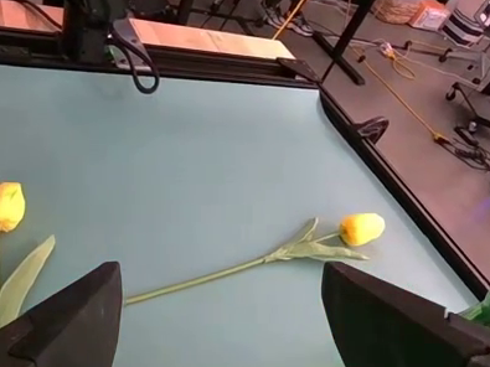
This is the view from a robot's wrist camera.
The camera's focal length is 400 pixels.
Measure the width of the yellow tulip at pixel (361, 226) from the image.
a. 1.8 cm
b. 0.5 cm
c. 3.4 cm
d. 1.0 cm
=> c
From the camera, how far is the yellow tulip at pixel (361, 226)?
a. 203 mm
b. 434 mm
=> b
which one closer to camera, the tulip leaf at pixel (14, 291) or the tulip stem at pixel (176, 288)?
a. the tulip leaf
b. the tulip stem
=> a
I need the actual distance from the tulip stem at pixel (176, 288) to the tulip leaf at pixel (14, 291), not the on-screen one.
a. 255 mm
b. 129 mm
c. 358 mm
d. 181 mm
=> b
